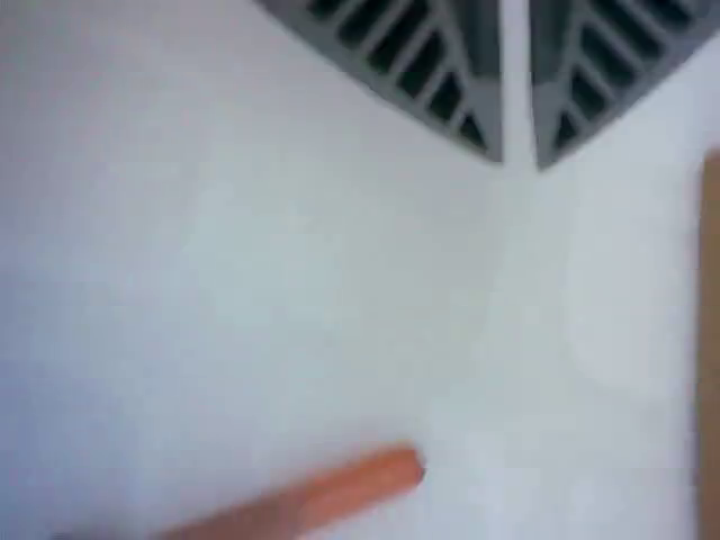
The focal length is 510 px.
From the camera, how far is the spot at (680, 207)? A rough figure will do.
Approximately 182mm.

